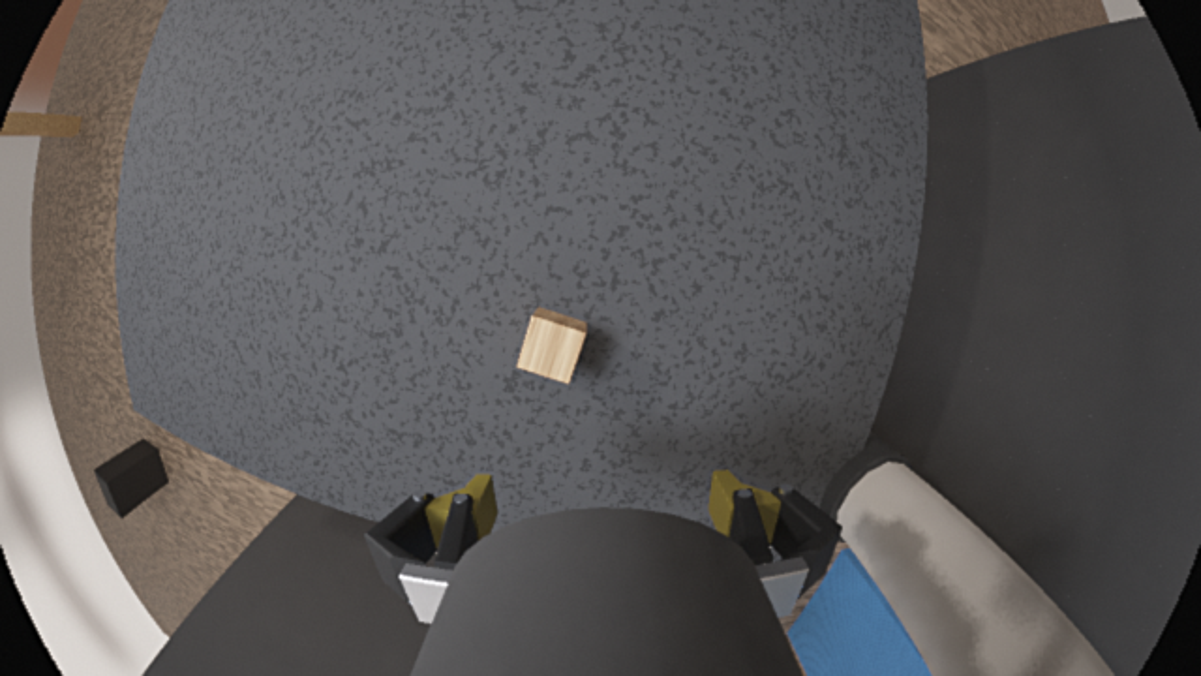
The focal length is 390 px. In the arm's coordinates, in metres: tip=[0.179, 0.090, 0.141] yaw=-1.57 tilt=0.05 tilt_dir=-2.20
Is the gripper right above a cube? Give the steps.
Cube: pixel (552, 344)
Going straight down, the gripper lands at: (595, 393)
Offset right in the picture ≈ -0.021 m
Offset up in the picture ≈ 0.038 m
Picture right, in the arm's axes = (cos(yaw), sin(yaw)) = (cos(-1.57), sin(-1.57)) = (0.001, -1.000)
Picture up, in the arm's axes = (-sin(yaw), cos(yaw)) = (1.000, 0.001)
Move = offset right · picture right + offset up · picture up = -0.021 · (0.001, -1.000) + 0.038 · (1.000, 0.001) = (0.038, 0.021) m
Goal = tip + move = (0.179, 0.090) + (0.038, 0.021) = (0.217, 0.111) m
Length of the move = √(0.038² + 0.021²) = 0.043 m
Lined up (within 0.02 m)? 0.043 ≥ 0.02, so no
